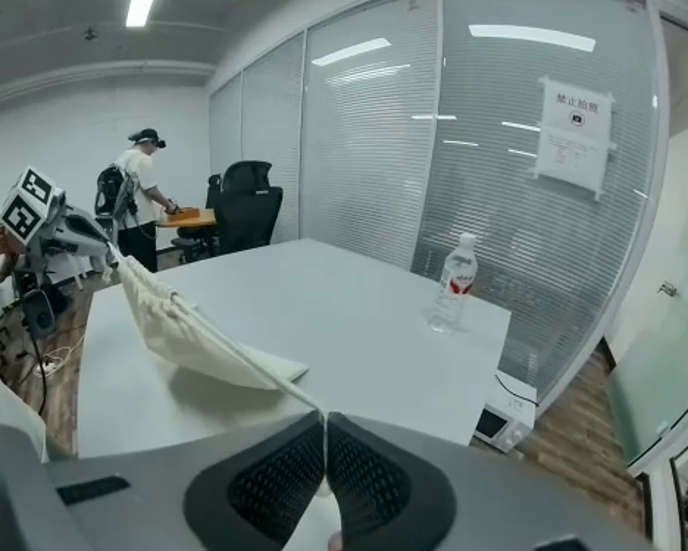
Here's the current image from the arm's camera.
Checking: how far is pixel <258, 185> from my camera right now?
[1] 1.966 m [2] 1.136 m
2
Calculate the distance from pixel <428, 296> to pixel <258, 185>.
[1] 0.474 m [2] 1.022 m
2
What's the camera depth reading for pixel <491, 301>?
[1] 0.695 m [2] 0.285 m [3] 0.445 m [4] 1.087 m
4
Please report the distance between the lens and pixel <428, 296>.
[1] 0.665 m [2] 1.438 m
1
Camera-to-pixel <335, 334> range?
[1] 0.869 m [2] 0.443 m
2
